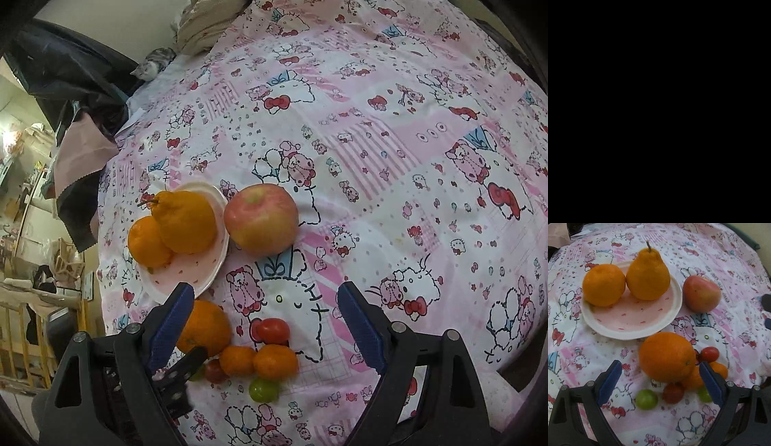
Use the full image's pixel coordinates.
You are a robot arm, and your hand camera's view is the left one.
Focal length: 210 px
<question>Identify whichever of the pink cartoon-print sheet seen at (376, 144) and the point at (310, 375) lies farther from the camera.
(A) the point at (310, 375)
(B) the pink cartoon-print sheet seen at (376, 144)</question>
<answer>B</answer>
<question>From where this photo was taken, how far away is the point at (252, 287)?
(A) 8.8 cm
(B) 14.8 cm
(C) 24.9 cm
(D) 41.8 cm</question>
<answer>C</answer>
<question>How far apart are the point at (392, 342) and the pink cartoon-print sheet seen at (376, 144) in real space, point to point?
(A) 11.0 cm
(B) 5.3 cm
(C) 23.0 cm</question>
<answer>C</answer>
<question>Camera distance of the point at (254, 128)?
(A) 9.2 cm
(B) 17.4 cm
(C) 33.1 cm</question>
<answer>C</answer>
